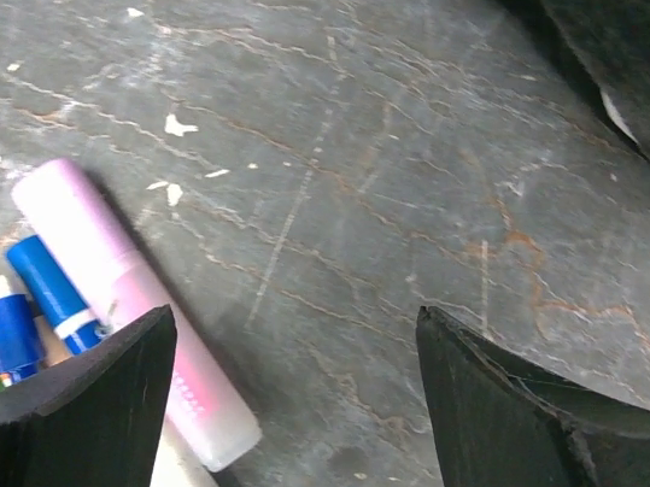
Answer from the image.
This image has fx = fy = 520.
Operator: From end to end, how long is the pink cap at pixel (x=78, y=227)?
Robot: Roughly 0.046 m.
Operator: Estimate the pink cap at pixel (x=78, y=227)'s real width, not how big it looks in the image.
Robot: Roughly 0.024 m.
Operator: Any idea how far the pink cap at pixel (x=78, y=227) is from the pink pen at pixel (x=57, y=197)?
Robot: Roughly 0.012 m.
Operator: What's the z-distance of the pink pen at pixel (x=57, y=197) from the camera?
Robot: Roughly 0.172 m.
